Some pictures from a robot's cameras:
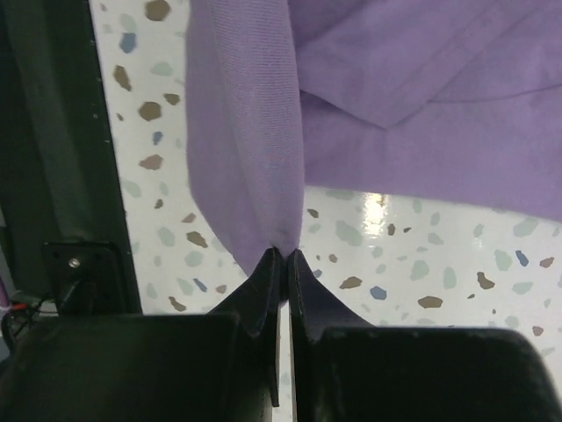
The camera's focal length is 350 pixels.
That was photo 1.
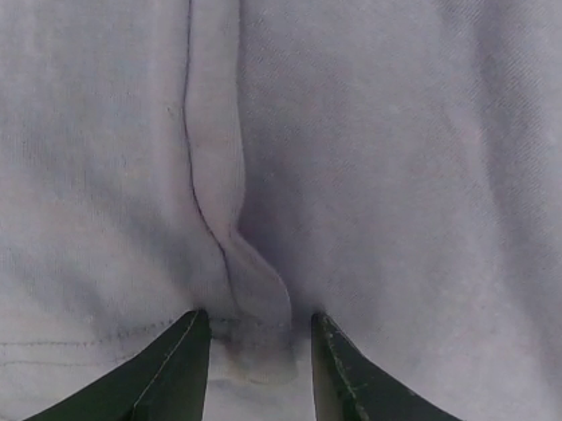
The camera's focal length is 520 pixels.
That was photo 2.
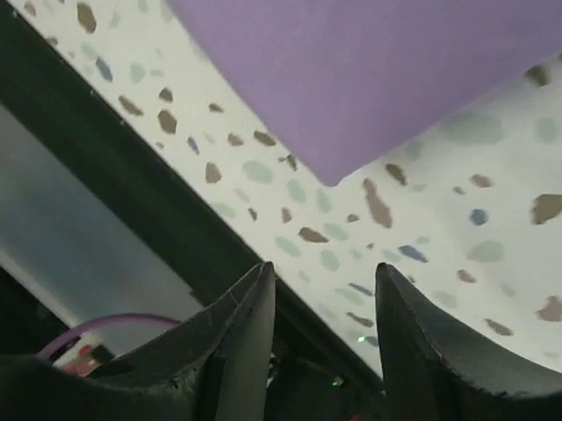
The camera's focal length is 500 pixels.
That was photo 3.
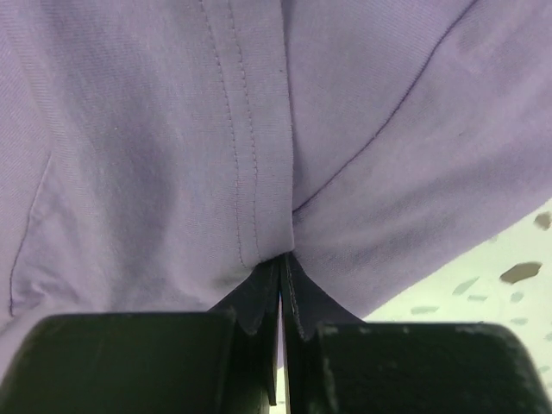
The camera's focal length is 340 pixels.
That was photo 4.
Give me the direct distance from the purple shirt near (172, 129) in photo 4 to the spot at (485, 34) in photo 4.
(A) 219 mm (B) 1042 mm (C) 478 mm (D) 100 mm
D
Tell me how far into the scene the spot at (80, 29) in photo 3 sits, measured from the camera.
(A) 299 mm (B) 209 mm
A
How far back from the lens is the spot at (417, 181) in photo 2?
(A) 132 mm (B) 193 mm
A
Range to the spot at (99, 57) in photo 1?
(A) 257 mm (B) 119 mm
A
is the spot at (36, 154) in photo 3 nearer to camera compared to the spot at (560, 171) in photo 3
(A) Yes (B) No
B
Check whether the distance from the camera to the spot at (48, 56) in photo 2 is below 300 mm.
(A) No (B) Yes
B
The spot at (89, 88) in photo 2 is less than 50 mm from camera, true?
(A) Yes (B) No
B
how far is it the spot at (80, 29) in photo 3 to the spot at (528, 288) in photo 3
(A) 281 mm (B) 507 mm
A
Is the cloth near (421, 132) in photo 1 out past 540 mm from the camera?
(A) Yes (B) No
B
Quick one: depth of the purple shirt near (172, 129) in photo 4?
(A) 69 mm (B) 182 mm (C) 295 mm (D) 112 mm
D
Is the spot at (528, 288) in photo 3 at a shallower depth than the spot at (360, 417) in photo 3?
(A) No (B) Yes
B
